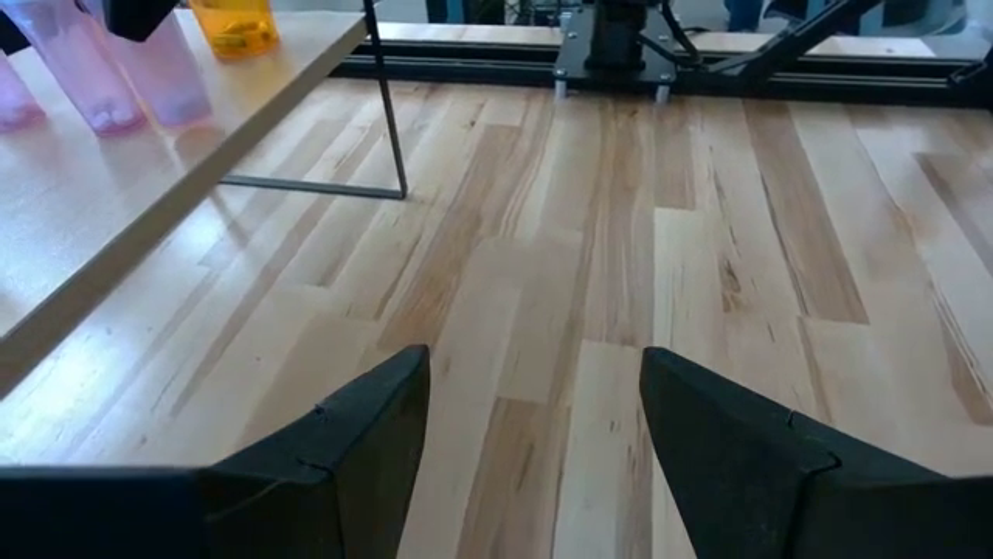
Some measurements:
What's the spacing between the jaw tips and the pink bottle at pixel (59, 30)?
24.2 centimetres
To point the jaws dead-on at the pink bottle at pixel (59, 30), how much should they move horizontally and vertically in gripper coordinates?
left by 18.8 centimetres; up by 8.3 centimetres
